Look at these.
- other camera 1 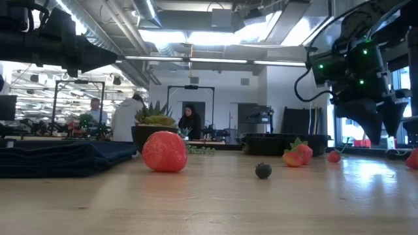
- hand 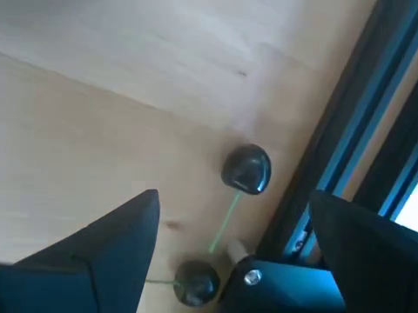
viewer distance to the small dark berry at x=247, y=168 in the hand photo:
13.5 cm
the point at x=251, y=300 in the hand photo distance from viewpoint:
15.6 cm
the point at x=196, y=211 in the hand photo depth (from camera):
15.4 cm
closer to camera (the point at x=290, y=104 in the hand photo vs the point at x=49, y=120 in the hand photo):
the point at x=49, y=120 in the hand photo
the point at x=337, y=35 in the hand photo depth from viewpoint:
14.6 cm
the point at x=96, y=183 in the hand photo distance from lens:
13.4 cm
